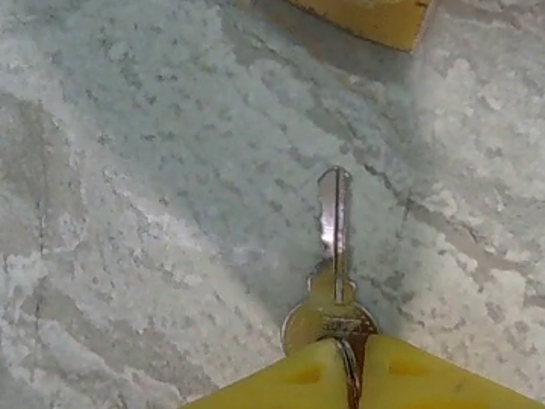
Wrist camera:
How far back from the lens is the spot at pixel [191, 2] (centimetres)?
9.5 cm

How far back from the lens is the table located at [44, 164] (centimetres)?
10.8 cm

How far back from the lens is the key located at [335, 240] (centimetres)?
9.5 cm

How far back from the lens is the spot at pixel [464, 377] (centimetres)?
7.7 cm

